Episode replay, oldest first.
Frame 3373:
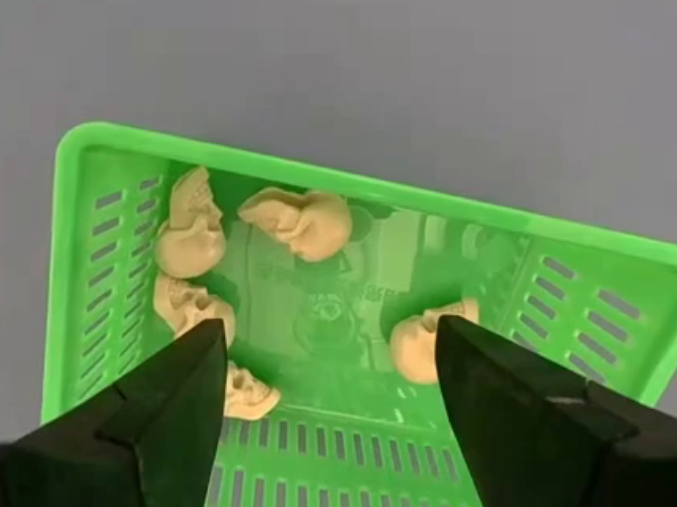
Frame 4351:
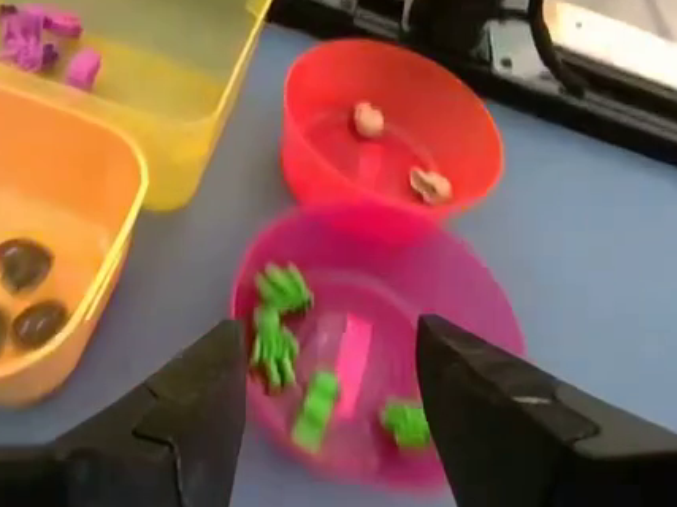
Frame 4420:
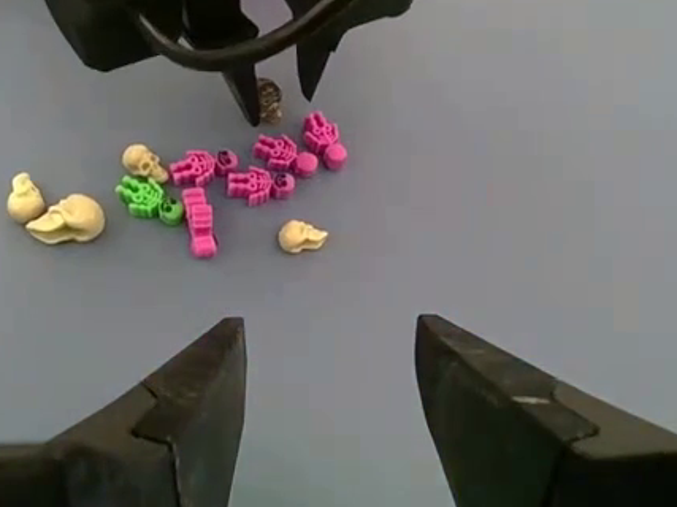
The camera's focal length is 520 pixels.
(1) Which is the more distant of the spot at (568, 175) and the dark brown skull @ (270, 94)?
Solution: The spot at (568, 175).
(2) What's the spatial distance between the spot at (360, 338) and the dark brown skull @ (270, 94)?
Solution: 14.1 centimeters.
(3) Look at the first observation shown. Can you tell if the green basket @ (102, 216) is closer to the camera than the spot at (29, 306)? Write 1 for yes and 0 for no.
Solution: 1
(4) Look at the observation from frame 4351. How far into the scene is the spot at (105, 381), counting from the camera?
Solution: 19.0 centimeters.
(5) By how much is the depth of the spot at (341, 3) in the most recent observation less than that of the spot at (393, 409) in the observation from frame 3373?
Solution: 2.7 centimeters.
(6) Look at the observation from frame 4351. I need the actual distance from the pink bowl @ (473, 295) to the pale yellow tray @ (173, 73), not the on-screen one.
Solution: 21.0 centimeters.
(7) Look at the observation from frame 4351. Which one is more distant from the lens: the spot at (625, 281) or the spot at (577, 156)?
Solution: The spot at (577, 156).
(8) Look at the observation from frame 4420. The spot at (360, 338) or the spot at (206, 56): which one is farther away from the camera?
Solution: The spot at (360, 338).
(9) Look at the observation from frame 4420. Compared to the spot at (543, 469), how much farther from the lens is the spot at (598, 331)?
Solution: 22.5 centimeters.
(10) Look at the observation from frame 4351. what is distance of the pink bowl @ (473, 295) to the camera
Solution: 23.2 centimeters.
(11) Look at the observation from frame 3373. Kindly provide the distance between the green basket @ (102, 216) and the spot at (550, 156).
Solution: 13.7 centimeters.
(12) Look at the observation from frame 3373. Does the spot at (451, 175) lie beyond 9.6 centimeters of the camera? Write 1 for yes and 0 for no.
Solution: 1
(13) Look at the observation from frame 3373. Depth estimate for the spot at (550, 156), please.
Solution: 17.3 centimeters.
